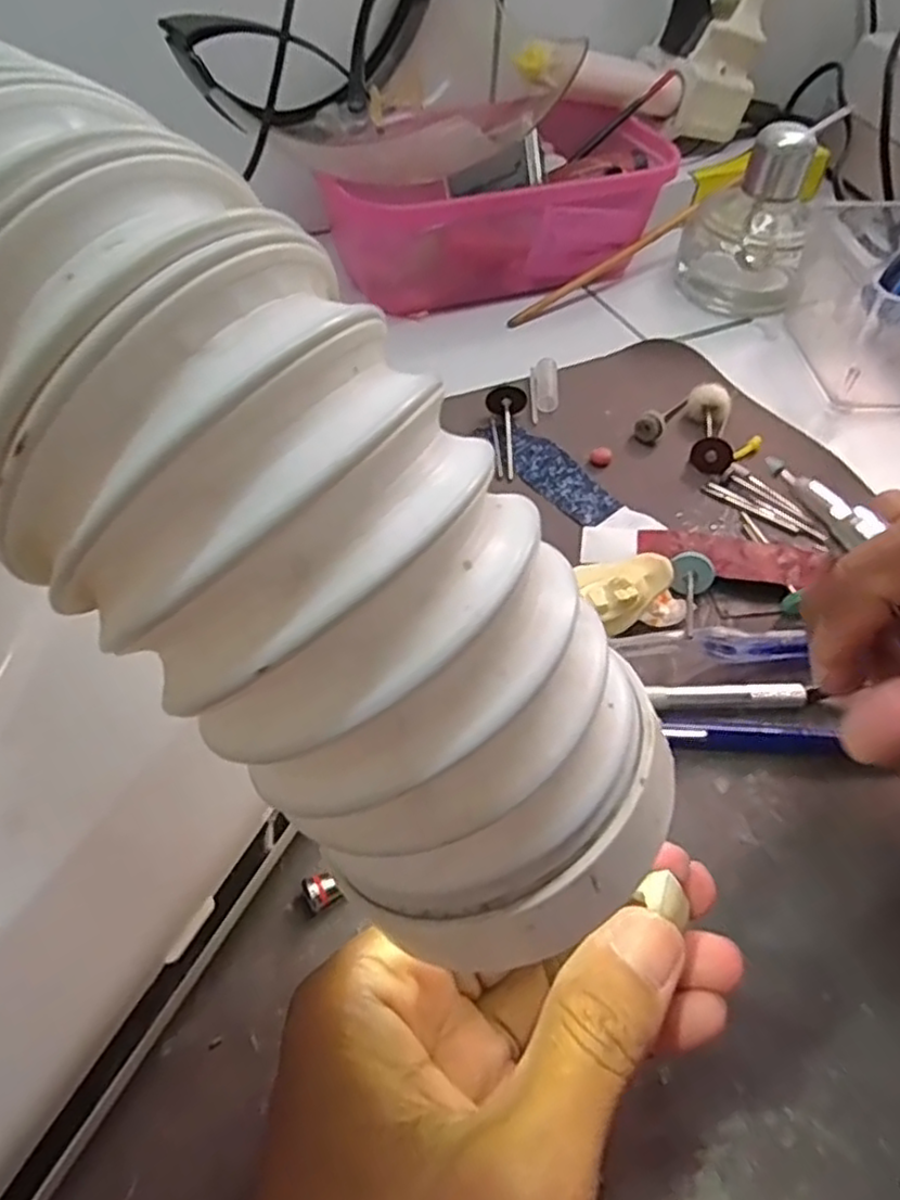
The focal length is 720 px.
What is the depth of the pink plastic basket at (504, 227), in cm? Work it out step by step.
Endpoints: (340, 262), (680, 155)
Physical span ≈ 20.3 cm
Span in the image = √((680 − 340)² + (262 − 155)²) = 356 px
Distance from the camera = focal length × physical span ÷ span in the image = 720 × 20.3 ÷ 356 = 41.1 cm
